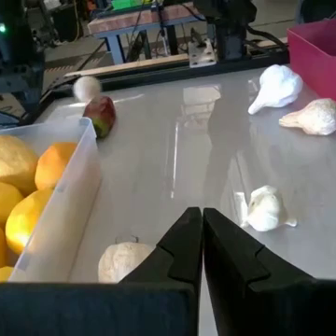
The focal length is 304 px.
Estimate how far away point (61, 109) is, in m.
0.551
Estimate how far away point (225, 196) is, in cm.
28.9
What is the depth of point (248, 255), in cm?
6.9
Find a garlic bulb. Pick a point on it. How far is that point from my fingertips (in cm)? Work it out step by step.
Where the fingertips would meet: at (204, 223), depth: about 11.0 cm
Garlic bulb: at (123, 261), depth: about 19.8 cm
Ahead = object depth - fingertip depth = 19.8 - 11.0 = 8.8 cm
Right of the fingertips: about -4.5 cm
Down from the fingertips: about 4.0 cm
Straight-line distance = sqrt(ahead^2 + right^2 + down^2) = sqrt(8.8^2 + (-4.5)^2 + 4.0^2) = 10.7 cm
